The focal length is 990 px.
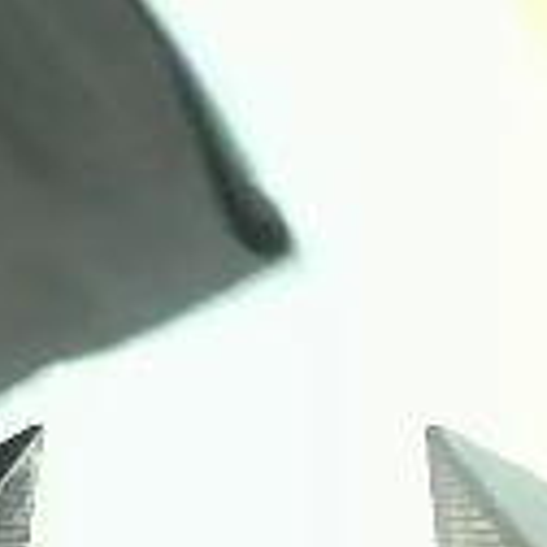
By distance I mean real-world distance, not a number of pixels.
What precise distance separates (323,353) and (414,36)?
0.269 feet

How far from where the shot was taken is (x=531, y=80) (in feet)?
0.59

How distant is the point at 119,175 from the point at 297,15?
6.3 cm

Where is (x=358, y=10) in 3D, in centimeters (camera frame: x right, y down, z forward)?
(1.6, -4.9, 18.6)

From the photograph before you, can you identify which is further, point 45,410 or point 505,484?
point 45,410

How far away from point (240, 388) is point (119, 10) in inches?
3.89

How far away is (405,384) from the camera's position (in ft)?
0.76

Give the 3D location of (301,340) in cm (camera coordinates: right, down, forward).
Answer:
(0.7, 1.6, 23.6)

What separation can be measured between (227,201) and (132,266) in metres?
0.04

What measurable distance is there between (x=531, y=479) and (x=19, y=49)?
0.474ft

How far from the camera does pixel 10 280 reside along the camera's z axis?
26.3 centimetres

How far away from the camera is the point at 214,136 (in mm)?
214

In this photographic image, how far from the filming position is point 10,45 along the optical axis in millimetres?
226

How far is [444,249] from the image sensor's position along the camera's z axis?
0.680 feet

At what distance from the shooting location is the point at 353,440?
247 mm

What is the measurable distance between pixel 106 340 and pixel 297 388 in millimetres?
54

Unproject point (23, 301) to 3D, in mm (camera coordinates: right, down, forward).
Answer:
(-67, 8, 266)

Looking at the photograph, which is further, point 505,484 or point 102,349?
point 102,349

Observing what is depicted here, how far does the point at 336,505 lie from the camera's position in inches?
10.33

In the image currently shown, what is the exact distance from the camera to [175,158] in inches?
8.72

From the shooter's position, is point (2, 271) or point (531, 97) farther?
point (2, 271)
